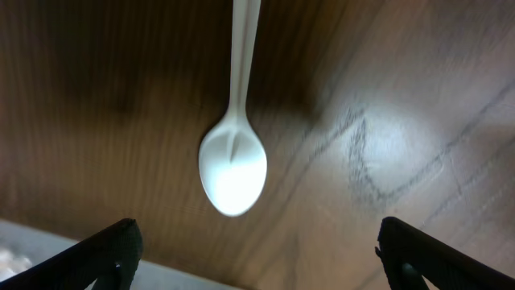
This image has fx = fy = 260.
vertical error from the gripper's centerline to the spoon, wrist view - Up: 0.7 cm
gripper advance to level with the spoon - 5.7 cm
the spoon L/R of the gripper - Left
